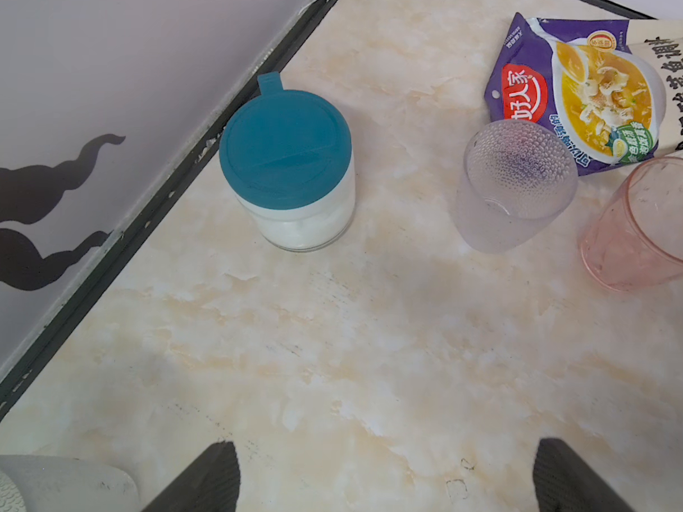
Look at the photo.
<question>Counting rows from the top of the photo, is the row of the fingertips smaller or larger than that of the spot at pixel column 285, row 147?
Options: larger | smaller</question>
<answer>larger</answer>
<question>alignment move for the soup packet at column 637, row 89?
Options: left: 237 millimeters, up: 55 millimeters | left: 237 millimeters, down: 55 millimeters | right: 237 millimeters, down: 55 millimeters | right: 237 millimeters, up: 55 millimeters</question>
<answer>right: 237 millimeters, up: 55 millimeters</answer>
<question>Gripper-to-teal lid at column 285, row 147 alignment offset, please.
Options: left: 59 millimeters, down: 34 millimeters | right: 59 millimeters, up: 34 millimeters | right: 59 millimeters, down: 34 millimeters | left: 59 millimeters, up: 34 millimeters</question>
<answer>left: 59 millimeters, up: 34 millimeters</answer>
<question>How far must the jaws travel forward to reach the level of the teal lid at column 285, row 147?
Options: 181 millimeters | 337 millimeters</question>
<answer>181 millimeters</answer>
